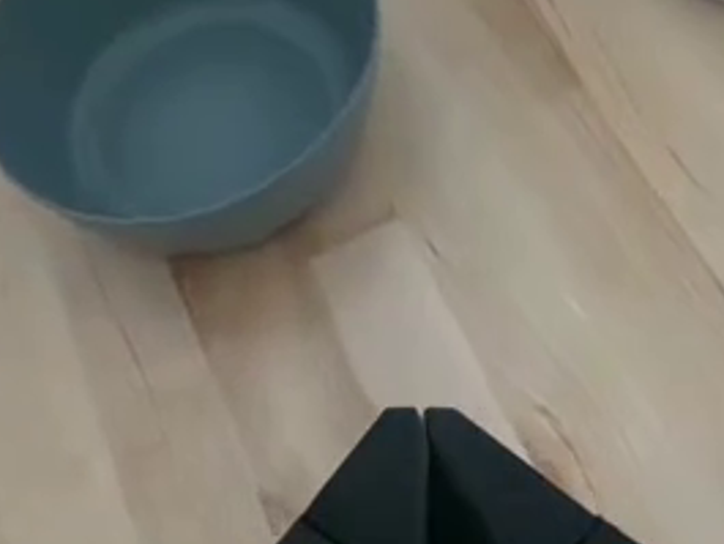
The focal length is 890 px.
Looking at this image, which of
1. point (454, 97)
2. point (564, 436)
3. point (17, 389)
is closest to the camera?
point (564, 436)

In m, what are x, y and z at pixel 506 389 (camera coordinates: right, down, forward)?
(0.052, 0.042, 0.319)

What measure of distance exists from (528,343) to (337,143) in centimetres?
10.0

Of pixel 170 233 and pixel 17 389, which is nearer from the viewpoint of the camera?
pixel 170 233

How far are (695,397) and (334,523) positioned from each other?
263mm

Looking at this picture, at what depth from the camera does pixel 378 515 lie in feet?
0.25

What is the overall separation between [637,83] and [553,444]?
0.510 ft

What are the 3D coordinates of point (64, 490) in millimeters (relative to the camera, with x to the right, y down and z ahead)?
(-110, 81, 325)

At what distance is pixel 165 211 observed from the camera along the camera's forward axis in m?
0.37

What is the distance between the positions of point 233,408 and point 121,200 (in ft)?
0.34

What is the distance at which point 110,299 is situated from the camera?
35.6 centimetres

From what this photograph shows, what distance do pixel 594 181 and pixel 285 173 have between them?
0.13 metres

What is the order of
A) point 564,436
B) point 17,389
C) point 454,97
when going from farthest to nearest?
point 454,97
point 17,389
point 564,436

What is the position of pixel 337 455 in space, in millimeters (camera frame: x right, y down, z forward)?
(-9, 66, 317)

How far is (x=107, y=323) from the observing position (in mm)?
352

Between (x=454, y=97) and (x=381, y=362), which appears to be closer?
(x=381, y=362)

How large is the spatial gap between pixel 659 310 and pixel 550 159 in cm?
7.4

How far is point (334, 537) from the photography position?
0.232 feet

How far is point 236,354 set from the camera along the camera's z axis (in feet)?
1.11

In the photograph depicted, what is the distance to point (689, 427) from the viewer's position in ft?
1.00

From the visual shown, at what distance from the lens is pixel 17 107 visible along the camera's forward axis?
356 mm

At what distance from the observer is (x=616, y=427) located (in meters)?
0.31

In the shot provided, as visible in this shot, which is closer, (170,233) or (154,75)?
(170,233)
